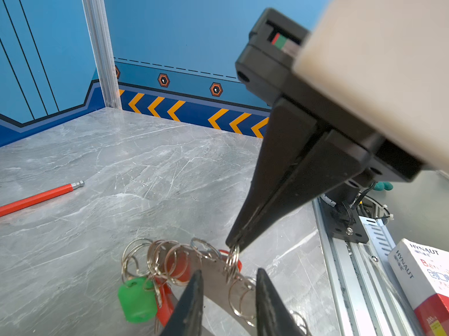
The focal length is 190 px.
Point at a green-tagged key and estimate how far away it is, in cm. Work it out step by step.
Location: (137, 299)
Endpoints: (132, 278), (143, 322)
Apparent size = sqrt((143 - 132)^2 + (322 - 278)^2) = 45 px
True size ≈ 3.0 cm
Distance from the camera = focal length * true size / apparent size = 190 * 3.0 / 45 = 12.7 cm
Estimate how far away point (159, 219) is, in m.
0.330
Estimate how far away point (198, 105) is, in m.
0.710
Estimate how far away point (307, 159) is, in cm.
8.6
